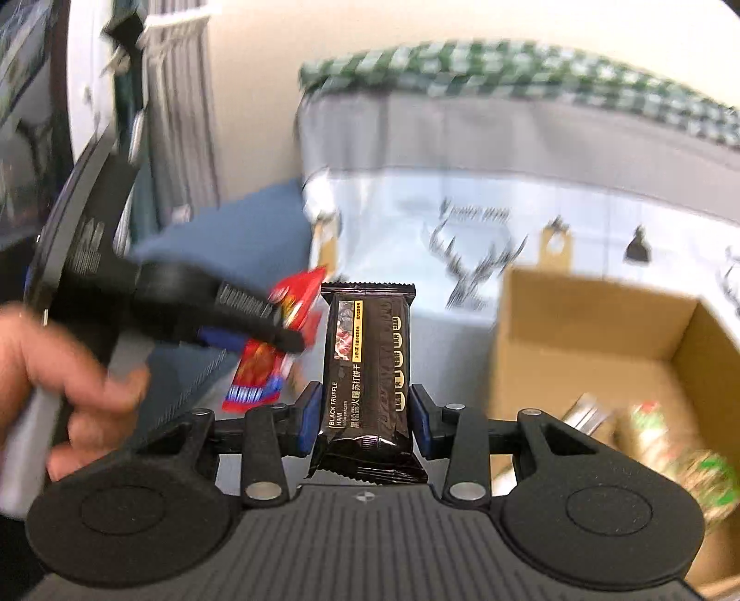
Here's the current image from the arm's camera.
Where in the image can you see a black truffle ham cracker packet?
=> (368, 370)
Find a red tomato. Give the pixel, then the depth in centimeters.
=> Not in the image
Any green checked cloth in view?
=> Yes
